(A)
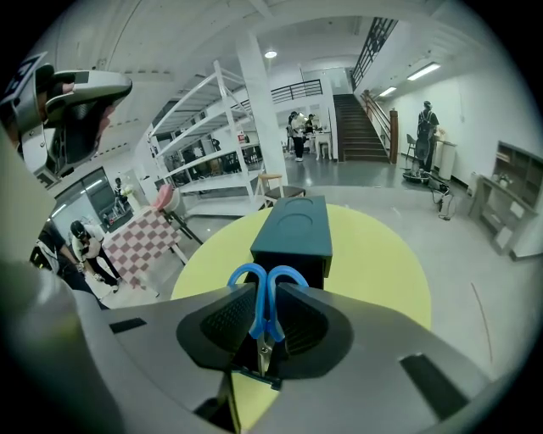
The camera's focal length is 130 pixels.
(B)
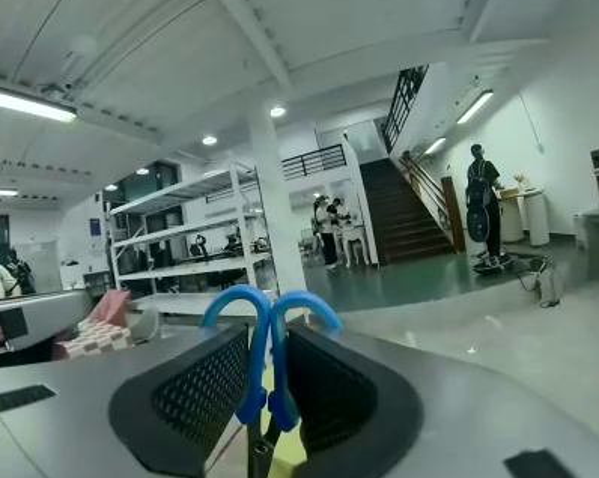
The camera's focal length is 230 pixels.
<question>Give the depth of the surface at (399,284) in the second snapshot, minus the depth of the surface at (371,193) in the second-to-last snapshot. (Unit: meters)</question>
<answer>1.25 meters</answer>
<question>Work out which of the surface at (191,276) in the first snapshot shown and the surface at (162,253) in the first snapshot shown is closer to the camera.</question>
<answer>the surface at (191,276) in the first snapshot shown</answer>
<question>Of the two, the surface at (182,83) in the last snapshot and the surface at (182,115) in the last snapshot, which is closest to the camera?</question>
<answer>the surface at (182,83) in the last snapshot</answer>
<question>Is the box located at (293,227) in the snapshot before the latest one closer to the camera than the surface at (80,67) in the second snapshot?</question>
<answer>yes</answer>
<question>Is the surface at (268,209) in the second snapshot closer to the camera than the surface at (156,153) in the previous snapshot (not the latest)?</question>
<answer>yes</answer>
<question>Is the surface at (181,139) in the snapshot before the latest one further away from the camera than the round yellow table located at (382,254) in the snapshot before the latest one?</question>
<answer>yes</answer>
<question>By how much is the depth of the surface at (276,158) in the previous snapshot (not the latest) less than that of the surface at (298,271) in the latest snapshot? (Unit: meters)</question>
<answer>0.66 meters</answer>
